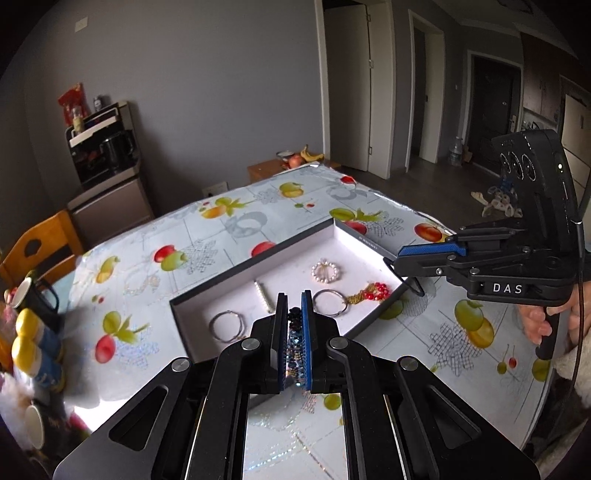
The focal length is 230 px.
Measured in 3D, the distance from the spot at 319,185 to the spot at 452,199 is 82.4 inches.
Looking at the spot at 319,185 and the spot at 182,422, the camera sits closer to the spot at 182,422.
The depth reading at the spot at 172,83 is 35.1 inches.
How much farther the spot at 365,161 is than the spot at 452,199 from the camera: 20.0 inches.
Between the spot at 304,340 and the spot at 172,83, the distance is 55.6 inches.
